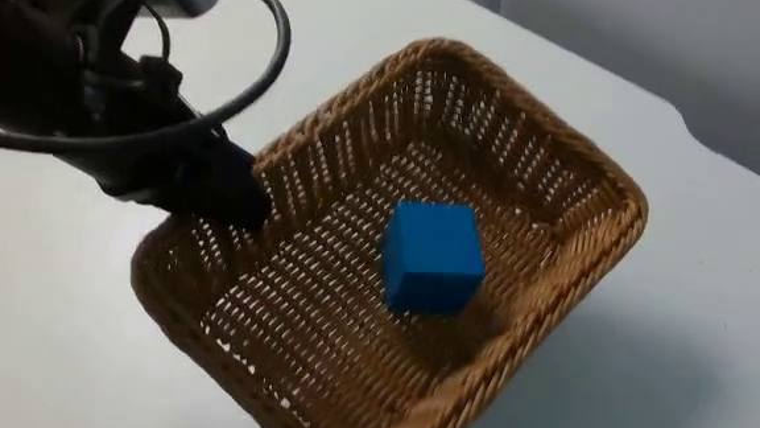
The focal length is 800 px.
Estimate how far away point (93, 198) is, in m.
0.69
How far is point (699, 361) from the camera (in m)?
0.56
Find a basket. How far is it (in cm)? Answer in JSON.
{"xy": [359, 387], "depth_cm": 50.0}
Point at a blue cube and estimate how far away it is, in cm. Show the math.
Position in the image: (433, 258)
Edge pixels: (433, 204), (433, 313)
Size in the image = 313 - 204 = 109 px
Real size ≈ 7.1 cm
Distance from the camera = focal length * real size / size in the image = 800 * 7.1 / 109 = 52.1 cm
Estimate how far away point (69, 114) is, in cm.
36.0
